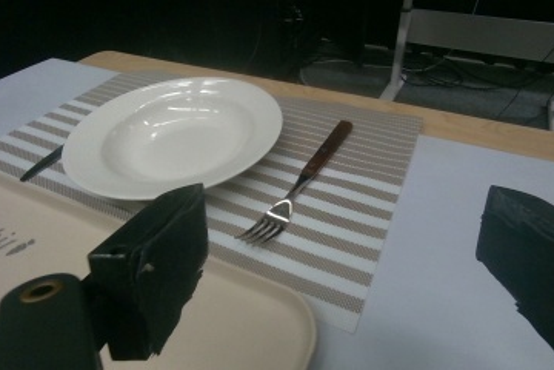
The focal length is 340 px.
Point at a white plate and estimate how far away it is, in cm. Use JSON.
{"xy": [176, 134], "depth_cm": 37.6}
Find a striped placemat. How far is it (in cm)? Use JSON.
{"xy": [322, 258], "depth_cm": 26.2}
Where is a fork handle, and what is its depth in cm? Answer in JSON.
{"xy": [342, 130], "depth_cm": 37.4}
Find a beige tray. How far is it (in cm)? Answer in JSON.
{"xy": [246, 327], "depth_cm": 22.1}
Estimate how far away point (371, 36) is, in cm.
207.4
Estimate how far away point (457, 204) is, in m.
0.301
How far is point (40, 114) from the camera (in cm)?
42.8
